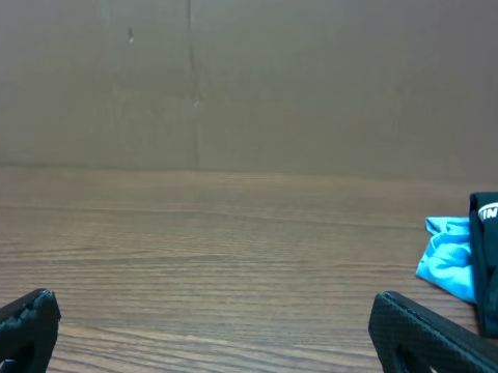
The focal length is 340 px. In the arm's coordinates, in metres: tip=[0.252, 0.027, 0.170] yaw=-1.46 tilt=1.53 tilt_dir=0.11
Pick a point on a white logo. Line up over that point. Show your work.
White logo: at (490, 210)
Where the gripper would land: below the image
Offset right in the image ≈ 0.289 m
Offset up in the image ≈ 0.234 m
Image right, in the arm's axes = (cos(yaw), sin(yaw)) = (cos(-1.46), sin(-1.46)) = (0.111, -0.994)
Image up, in the arm's axes = (-sin(yaw), cos(yaw)) = (0.994, 0.111)
Move = offset right × image right + offset up × image up = 0.289 × (0.111, -0.994) + 0.234 × (0.994, 0.111) = (0.265, -0.261) m
Goal = tip + move = (0.252, 0.027) + (0.265, -0.261) = (0.517, -0.234) m
Length of the move = √(0.265² + (-0.261)²) = 0.372 m
Lined up already (within 0.02 m)? 0.372 ≥ 0.02, so no
